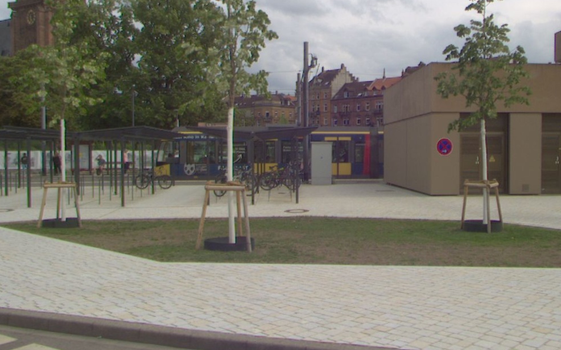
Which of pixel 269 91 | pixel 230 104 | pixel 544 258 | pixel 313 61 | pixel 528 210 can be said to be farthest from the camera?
pixel 313 61

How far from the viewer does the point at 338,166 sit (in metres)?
32.1

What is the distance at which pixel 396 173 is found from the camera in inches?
1000

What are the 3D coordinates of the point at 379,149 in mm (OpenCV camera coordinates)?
(5802, -1452, 32133)

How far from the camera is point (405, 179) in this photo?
2336 cm

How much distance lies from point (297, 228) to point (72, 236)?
206 inches

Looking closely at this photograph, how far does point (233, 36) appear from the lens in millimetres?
9607

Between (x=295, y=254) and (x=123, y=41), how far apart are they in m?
56.3

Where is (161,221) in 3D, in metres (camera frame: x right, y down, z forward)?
(-3.27, 1.22, 15.79)

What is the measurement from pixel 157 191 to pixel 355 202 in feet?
31.9

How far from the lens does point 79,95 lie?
14.8m

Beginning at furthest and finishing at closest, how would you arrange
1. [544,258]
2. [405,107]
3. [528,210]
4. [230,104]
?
[405,107] → [528,210] → [230,104] → [544,258]

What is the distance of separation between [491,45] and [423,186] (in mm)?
8417

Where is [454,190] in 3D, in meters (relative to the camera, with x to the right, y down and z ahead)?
(6.15, 0.51, 19.30)

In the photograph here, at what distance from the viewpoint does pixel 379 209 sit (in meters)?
16.9

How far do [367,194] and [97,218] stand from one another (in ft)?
32.3

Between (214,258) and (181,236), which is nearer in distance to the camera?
(214,258)

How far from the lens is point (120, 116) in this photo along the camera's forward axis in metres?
64.4

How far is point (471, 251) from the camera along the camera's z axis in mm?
9681

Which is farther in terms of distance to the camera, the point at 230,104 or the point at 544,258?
the point at 230,104

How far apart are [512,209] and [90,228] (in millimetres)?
11546

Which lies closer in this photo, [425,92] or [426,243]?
[426,243]

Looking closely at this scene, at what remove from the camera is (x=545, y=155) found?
19.6 m
